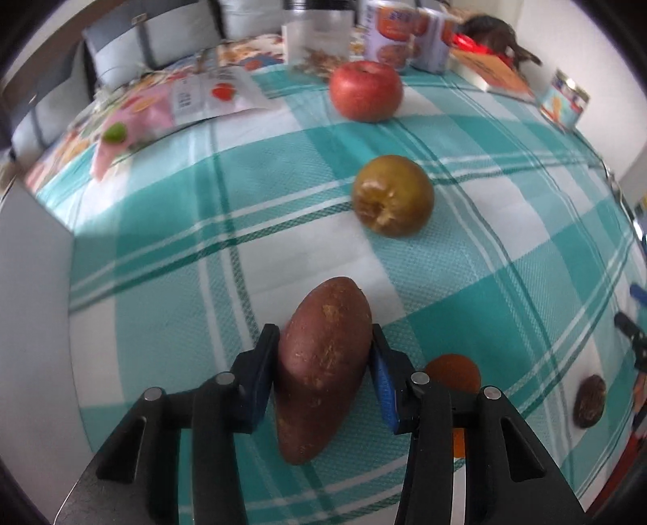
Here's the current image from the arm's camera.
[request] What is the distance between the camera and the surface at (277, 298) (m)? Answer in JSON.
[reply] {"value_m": 0.130}
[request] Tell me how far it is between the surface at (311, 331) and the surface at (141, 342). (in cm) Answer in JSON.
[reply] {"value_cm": 11.1}
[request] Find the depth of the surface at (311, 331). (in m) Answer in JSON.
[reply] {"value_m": 0.090}
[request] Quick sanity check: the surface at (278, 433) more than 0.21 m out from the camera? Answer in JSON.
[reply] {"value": false}
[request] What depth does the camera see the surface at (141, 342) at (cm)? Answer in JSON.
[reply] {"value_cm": 11.8}
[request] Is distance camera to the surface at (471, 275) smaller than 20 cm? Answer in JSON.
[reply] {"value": true}
